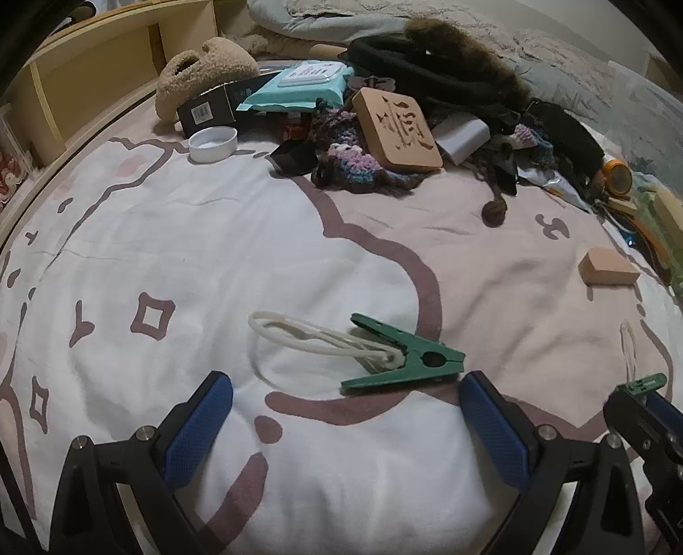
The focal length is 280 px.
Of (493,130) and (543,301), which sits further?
(493,130)

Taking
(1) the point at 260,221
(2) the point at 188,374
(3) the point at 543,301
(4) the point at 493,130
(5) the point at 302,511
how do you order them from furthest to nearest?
(4) the point at 493,130 → (1) the point at 260,221 → (3) the point at 543,301 → (2) the point at 188,374 → (5) the point at 302,511

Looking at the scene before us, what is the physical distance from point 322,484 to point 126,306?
0.434ft

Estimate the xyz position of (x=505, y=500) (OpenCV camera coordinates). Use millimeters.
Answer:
(61, 81, 62)

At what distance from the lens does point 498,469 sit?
63 mm

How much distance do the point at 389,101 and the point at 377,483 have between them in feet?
0.804

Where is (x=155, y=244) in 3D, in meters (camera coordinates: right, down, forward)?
(-0.120, -0.024, 0.148)

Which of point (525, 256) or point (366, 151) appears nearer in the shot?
point (525, 256)

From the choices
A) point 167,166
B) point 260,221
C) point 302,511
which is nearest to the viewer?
point 302,511

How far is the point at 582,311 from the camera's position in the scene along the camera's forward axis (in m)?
0.117

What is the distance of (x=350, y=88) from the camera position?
0.208m

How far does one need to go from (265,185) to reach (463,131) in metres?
0.167

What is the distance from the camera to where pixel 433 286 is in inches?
5.11

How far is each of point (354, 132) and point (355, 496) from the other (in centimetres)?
22.6

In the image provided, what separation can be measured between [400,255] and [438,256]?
21 mm

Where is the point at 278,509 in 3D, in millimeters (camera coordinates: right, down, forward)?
(-21, 74, 64)

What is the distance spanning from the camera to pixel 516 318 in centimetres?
11.6

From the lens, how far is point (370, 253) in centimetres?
14.4

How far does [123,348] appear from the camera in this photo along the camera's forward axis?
10.1 centimetres

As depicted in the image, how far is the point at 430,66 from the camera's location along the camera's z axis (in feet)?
0.675

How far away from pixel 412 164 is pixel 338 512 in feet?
0.684

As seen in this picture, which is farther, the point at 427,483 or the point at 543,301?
the point at 543,301

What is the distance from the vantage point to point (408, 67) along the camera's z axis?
19.9 centimetres
